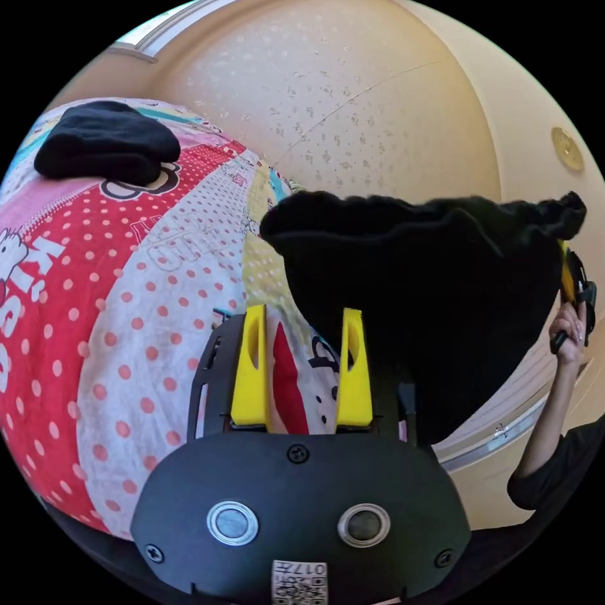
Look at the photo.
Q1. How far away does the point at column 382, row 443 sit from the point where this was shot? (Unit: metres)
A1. 0.044 m.

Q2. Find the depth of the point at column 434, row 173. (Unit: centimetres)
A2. 127.4 cm.

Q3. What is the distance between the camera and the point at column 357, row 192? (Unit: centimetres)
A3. 142.1 cm.

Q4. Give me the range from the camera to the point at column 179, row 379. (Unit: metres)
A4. 0.098 m.

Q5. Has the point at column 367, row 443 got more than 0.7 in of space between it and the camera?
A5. Yep.

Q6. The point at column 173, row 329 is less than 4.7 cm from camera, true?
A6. Nope.

